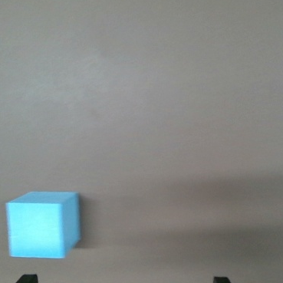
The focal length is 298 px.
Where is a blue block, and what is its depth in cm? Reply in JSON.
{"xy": [44, 225], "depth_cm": 31.1}
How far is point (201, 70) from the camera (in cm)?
34.0
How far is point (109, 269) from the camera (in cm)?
38.3
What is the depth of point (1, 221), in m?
0.38
